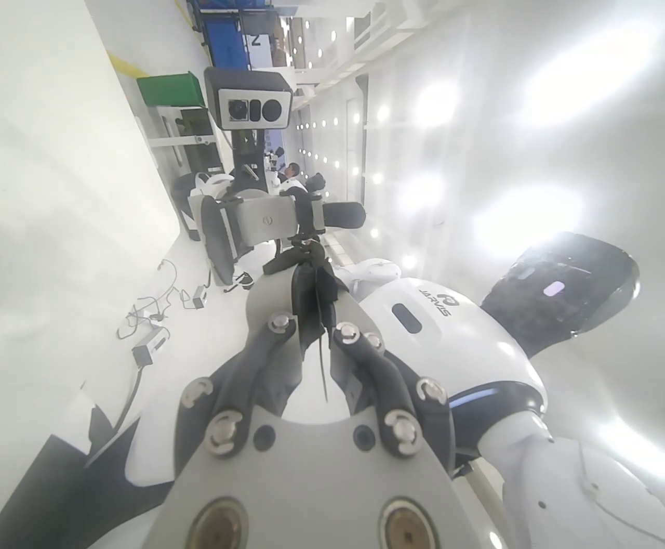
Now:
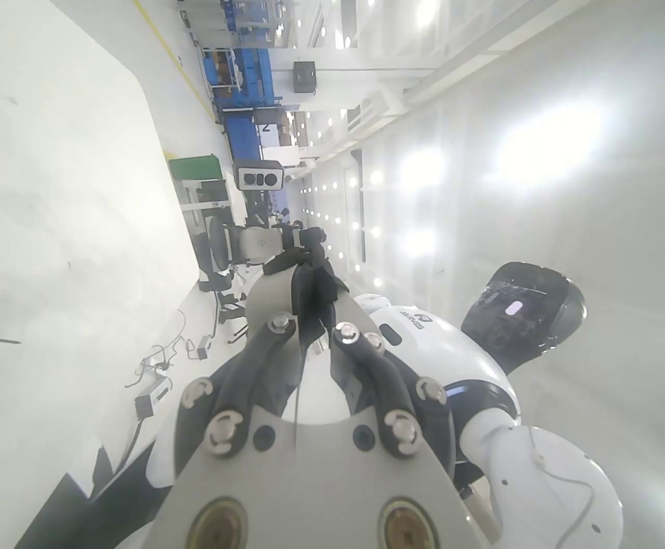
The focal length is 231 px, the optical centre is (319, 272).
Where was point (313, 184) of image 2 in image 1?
[311, 119]
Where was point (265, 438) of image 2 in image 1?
on the gripper
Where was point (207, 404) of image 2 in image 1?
on the gripper
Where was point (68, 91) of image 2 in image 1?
out of view
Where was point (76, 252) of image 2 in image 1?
out of view
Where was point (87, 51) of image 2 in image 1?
out of view
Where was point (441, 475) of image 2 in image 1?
on the gripper
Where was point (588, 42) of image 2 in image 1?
out of view
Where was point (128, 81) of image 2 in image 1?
out of view
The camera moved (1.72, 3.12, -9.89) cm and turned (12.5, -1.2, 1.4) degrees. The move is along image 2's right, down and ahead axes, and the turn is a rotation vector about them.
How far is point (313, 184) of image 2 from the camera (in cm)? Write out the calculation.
In image 1: (311, 119)
Lens distortion: small
Without the rotation = (311, 119) rotated by (-12.5, 1.2, -1.4) degrees = (314, 183)
Disparity in x = 314 − 313 = 1 px, too small to triangulate
Estimated depth ≈ 756.2 cm
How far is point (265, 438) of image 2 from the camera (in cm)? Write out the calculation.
In image 1: it moves with the camera, so can't triangulate
Estimated depth ≈ 6.4 cm
